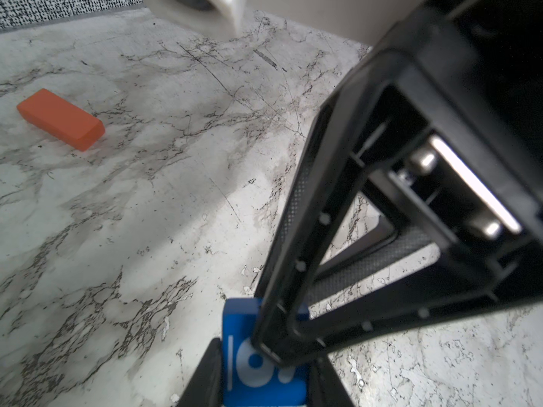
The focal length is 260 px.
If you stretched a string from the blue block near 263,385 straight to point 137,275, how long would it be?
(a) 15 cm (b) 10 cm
a
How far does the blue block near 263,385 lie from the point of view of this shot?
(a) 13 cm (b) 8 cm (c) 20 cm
b
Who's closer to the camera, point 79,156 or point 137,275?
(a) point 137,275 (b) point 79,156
a
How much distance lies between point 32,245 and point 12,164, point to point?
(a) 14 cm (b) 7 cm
b
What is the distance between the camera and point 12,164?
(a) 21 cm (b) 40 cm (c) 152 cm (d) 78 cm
a
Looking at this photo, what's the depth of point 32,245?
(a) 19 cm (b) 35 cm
a
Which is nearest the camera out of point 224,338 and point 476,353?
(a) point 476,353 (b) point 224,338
b
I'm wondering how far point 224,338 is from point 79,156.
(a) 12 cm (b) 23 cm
b
